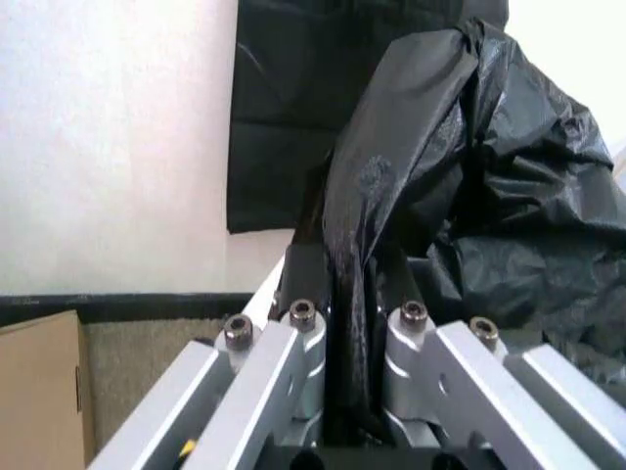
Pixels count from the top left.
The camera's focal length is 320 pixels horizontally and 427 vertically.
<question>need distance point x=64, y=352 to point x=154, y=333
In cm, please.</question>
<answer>Around 12.5 centimeters, point to point.</answer>
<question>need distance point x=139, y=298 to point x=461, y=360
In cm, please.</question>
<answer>Around 53.4 centimeters, point to point.</answer>
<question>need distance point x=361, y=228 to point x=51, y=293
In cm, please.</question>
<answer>Around 53.9 centimeters, point to point.</answer>
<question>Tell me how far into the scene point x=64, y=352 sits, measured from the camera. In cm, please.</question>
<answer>42.7 centimeters or so.</answer>
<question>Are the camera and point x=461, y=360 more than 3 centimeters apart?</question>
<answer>yes</answer>
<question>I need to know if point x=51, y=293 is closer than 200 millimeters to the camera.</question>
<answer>no</answer>
